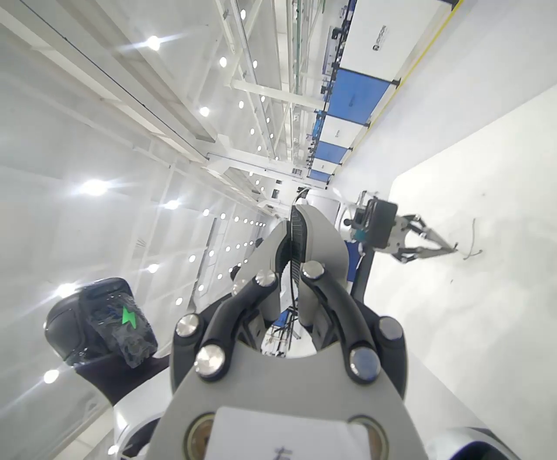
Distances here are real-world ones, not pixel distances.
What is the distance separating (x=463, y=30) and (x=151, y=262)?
18.906 feet

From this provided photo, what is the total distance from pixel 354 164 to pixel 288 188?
74.00 inches

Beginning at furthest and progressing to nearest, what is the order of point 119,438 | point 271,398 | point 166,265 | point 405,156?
point 166,265, point 405,156, point 119,438, point 271,398

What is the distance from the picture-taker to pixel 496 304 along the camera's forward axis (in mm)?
355

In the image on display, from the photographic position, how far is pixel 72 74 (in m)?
2.136

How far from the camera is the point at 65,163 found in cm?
238.9

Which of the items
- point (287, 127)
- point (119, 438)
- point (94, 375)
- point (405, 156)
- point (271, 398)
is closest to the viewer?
point (271, 398)

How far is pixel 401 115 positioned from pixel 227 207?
4.996 metres

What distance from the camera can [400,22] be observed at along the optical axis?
98.99 inches

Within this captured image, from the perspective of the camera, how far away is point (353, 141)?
4753 millimetres

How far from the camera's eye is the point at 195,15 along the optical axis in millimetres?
3242

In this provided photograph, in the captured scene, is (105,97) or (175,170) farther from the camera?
(175,170)

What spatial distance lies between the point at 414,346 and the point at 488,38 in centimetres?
238.5

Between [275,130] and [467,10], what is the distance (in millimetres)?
4982

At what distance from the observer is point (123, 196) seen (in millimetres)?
3251

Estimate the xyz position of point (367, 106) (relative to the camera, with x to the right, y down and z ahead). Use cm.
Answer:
(160.8, -219.4, 398.1)

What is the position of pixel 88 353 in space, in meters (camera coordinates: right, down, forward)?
(-0.409, 0.275, 0.397)

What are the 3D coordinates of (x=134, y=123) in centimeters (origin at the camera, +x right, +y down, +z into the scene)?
(-231.9, -152.0, 309.9)

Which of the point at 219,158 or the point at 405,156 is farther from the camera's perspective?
the point at 219,158

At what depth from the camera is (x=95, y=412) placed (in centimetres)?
313.3

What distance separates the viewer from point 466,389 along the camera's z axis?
0.355 m

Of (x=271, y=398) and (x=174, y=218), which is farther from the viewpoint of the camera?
(x=174, y=218)

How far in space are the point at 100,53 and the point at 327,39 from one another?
13.498 ft
